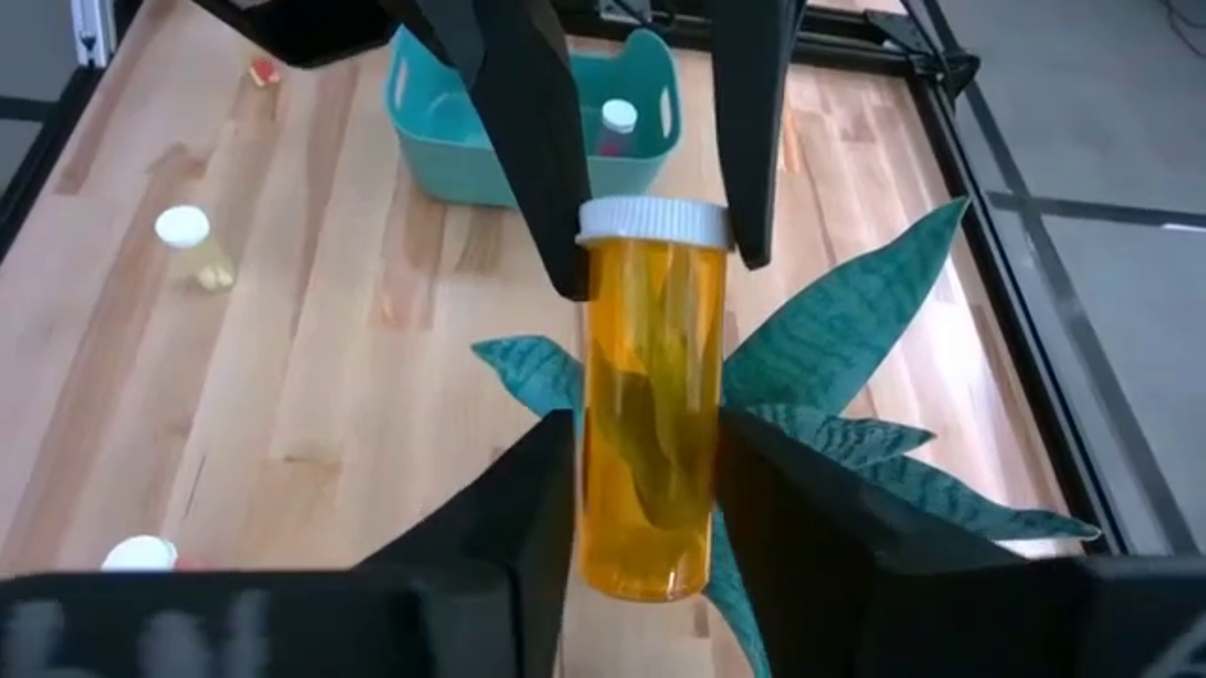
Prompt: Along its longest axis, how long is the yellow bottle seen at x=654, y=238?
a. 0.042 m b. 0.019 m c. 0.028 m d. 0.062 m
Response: d

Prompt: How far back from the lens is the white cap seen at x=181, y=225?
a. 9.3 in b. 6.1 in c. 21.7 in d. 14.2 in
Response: d

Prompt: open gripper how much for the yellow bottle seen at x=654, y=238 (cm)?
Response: 2.1 cm

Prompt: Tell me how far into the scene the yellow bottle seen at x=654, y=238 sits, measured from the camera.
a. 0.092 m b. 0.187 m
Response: a

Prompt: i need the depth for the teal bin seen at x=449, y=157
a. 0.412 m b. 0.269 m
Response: a

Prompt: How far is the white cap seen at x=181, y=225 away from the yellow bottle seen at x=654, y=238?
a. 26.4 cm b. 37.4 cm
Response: b

